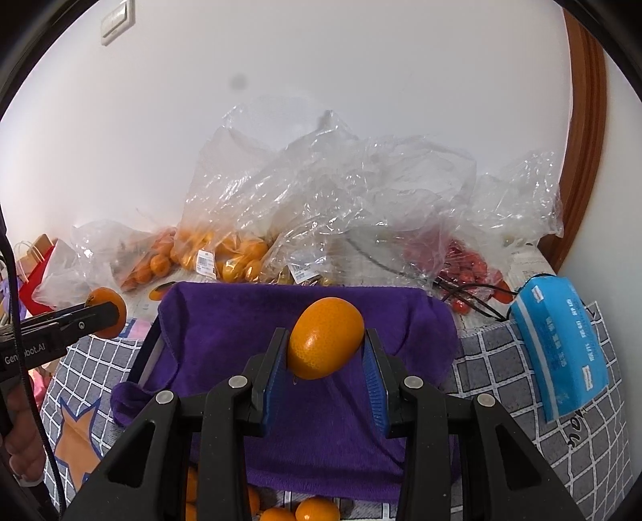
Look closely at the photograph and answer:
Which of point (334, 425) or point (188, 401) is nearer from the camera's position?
point (188, 401)

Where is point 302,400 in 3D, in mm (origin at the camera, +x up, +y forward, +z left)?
(-121, 212, 22)

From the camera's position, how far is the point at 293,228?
0.953 feet

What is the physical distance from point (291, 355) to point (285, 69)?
338 millimetres

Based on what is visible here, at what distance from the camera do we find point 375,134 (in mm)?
299

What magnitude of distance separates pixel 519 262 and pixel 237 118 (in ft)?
1.46

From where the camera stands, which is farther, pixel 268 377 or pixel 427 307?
pixel 427 307

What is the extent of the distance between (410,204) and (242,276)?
0.23 meters

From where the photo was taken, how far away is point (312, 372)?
0.10m

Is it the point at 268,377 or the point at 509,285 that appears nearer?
the point at 268,377

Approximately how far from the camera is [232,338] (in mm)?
271

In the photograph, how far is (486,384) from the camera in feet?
0.64

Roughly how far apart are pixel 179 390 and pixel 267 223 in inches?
9.55

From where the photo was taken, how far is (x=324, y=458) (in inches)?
6.69

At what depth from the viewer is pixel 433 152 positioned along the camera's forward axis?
14.4cm

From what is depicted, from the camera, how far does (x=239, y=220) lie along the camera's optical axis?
329mm

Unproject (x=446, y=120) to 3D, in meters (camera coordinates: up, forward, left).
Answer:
(0.216, 0.271, -0.170)
